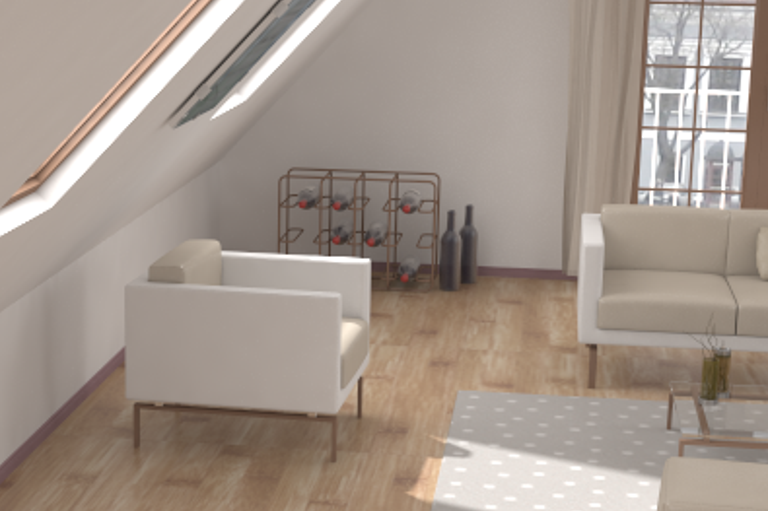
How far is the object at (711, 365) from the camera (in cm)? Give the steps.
Endpoints: (709, 319), (718, 401)
Real size ≈ 30.9 cm
Size in the image = √((718 − 709)² + (401 − 319)²) = 82 px
Focal length ≈ 1720 px
Depth = focal length × real size / size in the image = 1720 × 30.9 / 82 = 648.1 cm
